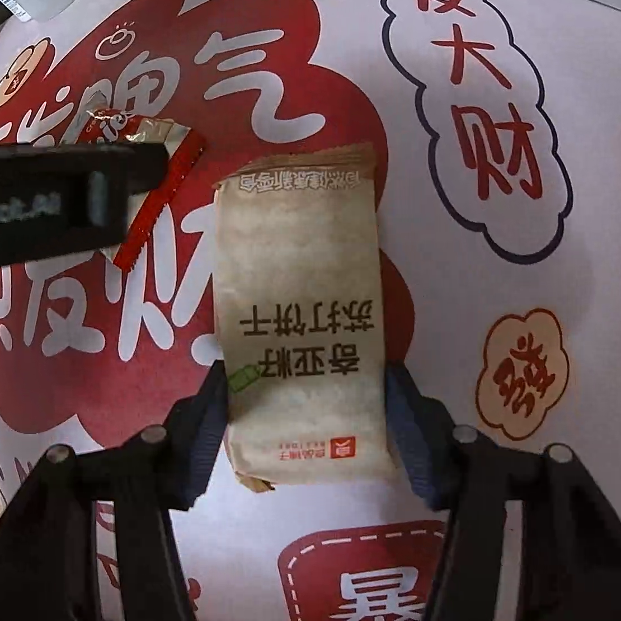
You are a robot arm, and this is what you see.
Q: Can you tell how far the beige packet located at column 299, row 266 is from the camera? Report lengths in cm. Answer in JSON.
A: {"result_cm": 11.5}
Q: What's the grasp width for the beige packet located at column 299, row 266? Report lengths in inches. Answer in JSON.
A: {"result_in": 2.2}
